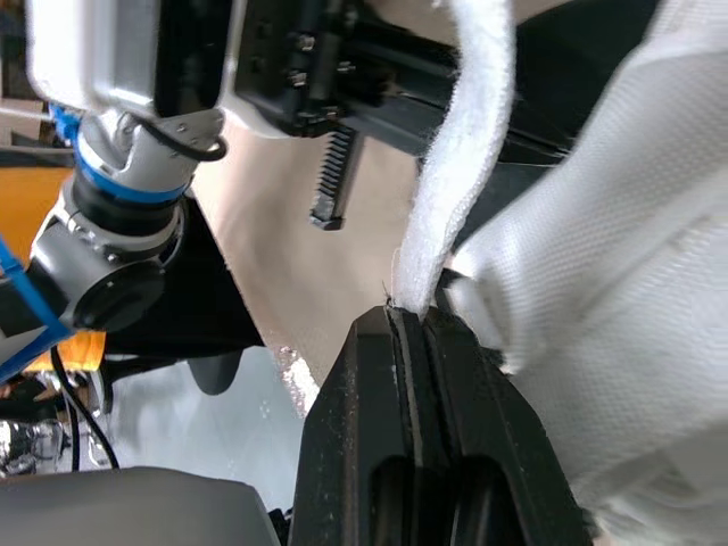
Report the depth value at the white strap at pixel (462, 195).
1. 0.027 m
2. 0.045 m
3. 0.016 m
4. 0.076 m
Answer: 4. 0.076 m
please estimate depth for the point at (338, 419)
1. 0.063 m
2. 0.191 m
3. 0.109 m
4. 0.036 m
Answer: 1. 0.063 m
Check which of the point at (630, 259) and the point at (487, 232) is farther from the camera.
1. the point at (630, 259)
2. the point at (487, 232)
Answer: 2. the point at (487, 232)
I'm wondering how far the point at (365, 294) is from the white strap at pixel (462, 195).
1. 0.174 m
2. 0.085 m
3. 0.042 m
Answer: 1. 0.174 m
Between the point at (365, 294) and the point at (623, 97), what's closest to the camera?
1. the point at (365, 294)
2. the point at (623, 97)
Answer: 2. the point at (623, 97)
